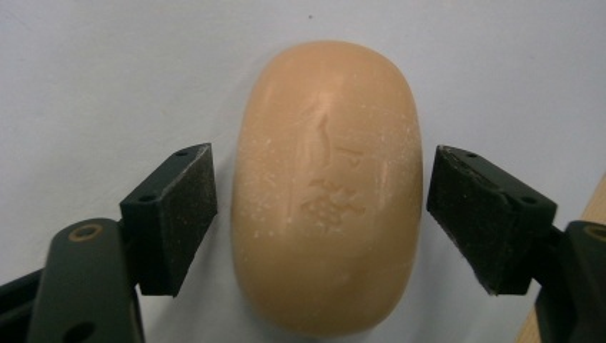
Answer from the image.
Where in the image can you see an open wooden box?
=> not in the image
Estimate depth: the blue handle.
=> no blue handle visible
What's the depth to the point at (72,222)?
=> 4.1 in
Distance of the point at (458,105) from the lens?
=> 4.9 in
Looking at this photo, what's the depth of the soap bar?
=> 3.3 in
